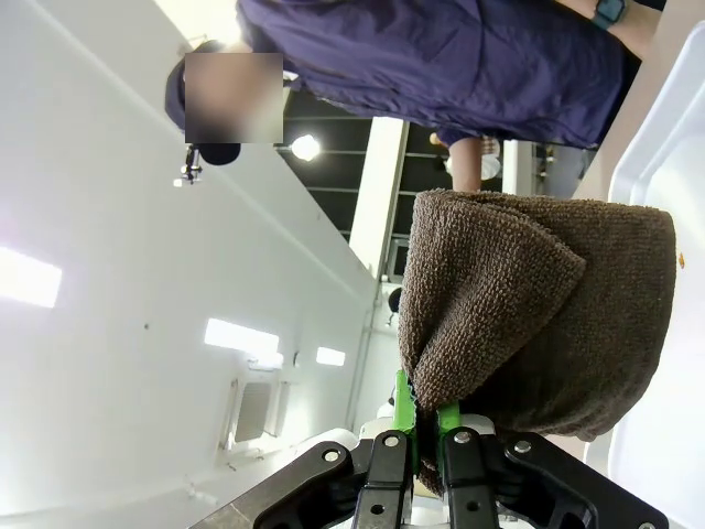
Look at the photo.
> What margin of depth does the point at (604, 51) have over the point at (296, 500)?
0.3 m.
> How do the point at (318, 174) and the point at (457, 303) compare, which is closer to the camera?
The point at (457, 303).
> From where this photo was taken, how far away is the point at (381, 358)?
5.6 m.
> How big is the depth gap between the point at (123, 351) and the point at (46, 77)?
0.6 m.
> what is distance between the point at (46, 77) and the point at (296, 500)
2.0 m.
